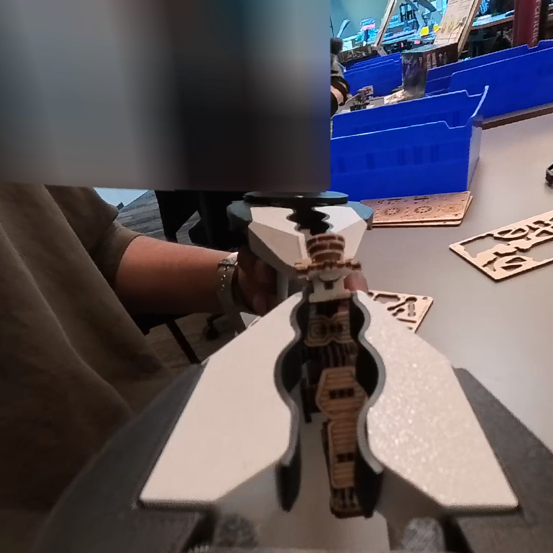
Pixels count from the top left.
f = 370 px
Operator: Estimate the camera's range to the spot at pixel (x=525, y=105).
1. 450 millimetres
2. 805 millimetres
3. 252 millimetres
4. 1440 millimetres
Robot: 2
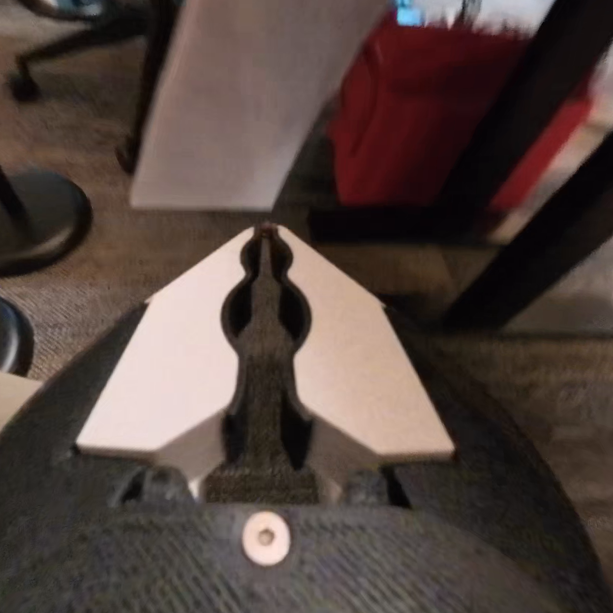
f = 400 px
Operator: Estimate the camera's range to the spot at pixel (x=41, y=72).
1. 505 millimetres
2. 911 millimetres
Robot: 2
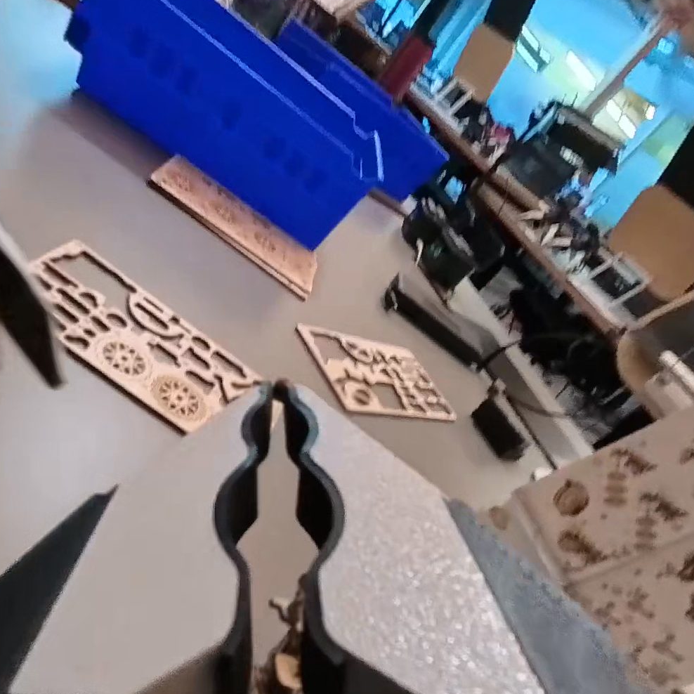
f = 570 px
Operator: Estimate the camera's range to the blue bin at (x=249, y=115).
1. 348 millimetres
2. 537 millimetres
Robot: 2
